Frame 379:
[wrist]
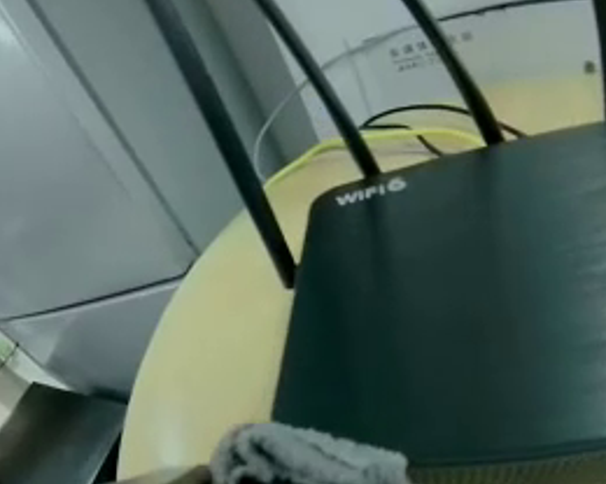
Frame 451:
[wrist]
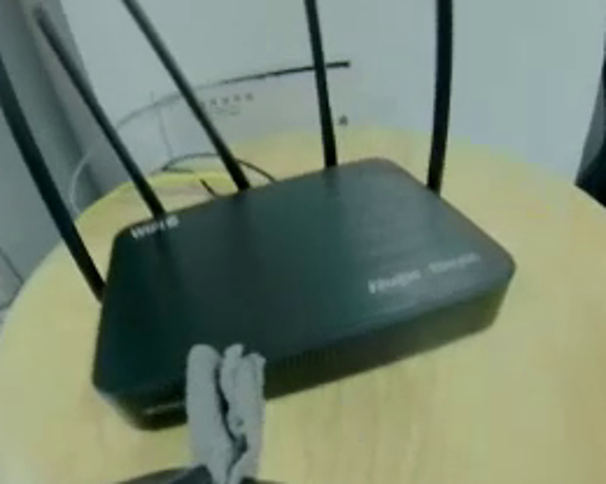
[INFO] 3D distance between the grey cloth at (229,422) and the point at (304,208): 18.3 centimeters.
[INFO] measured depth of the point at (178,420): 16.9 centimeters.
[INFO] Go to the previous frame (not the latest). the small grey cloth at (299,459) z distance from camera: 9.5 centimeters.
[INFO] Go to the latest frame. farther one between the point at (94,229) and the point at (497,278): The point at (94,229).
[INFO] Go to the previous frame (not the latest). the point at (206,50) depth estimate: 60.8 centimeters.
